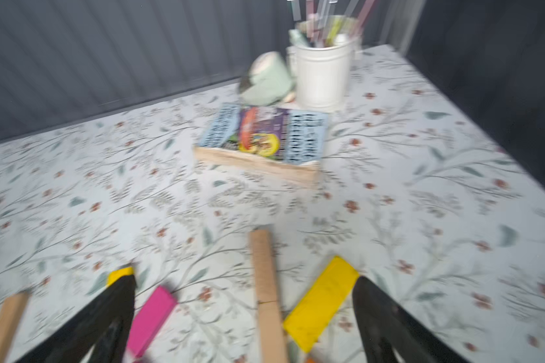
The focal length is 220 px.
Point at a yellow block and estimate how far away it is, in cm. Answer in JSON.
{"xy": [321, 300], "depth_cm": 22.4}
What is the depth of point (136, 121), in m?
0.494
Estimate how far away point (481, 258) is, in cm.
23.1
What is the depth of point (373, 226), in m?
0.270
